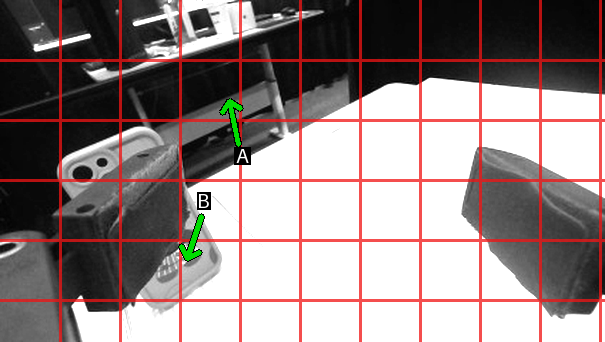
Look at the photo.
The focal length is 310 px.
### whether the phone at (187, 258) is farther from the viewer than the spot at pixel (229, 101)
No.

